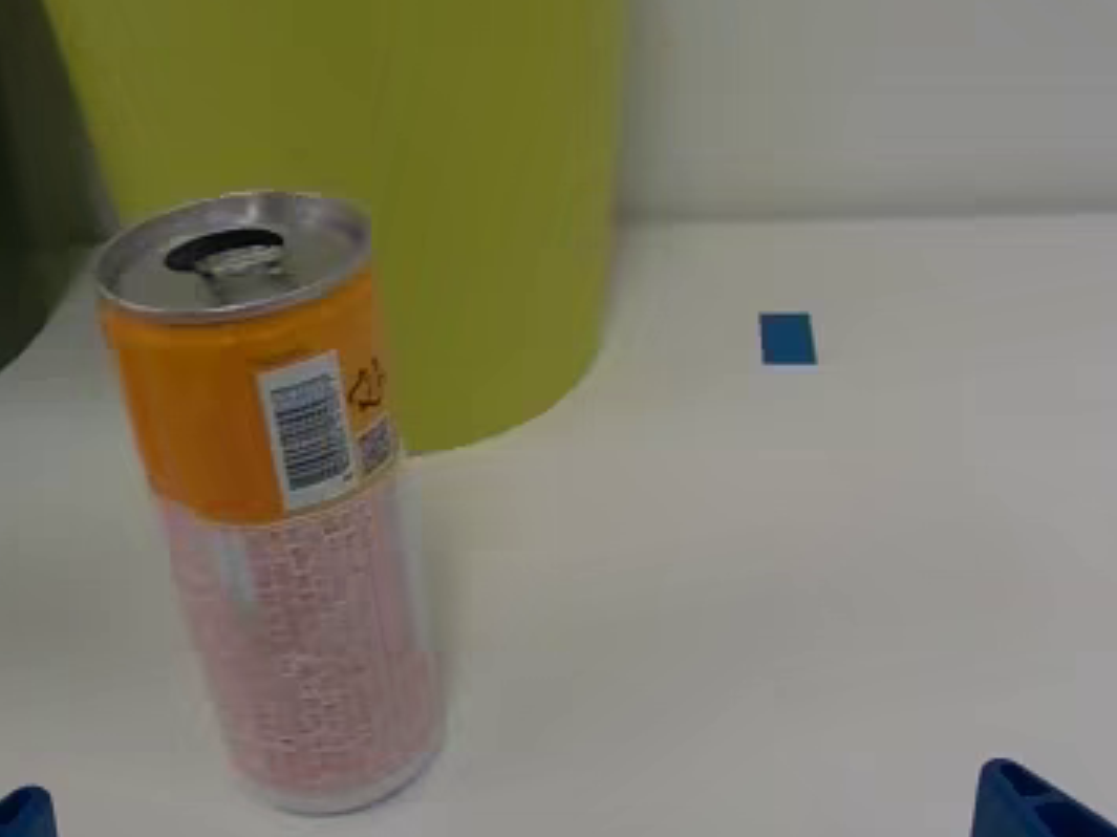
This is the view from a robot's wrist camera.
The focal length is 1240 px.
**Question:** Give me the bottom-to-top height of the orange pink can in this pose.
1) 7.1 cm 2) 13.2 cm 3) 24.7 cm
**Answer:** 2)

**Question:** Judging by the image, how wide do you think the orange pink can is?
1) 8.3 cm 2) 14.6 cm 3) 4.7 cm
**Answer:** 3)

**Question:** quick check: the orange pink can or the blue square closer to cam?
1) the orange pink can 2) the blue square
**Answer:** 1)

